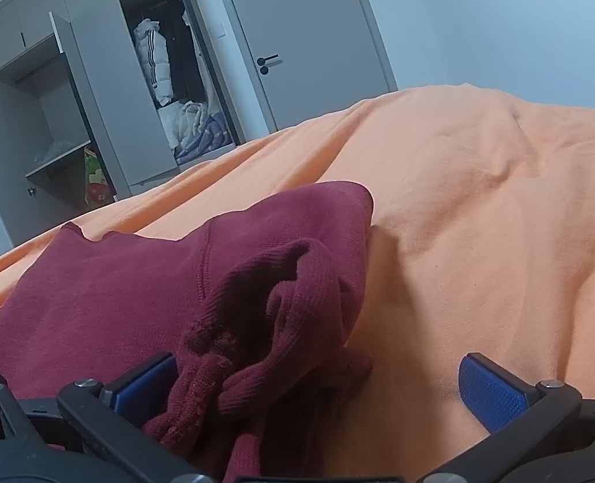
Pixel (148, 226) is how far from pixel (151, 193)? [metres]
0.22 m
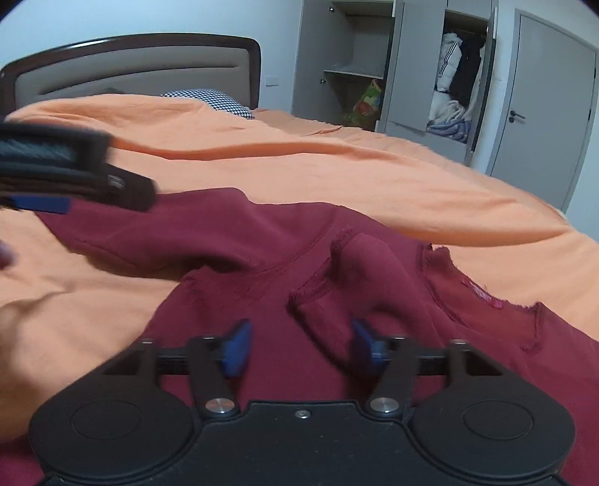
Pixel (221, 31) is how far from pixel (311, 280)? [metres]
2.25 m
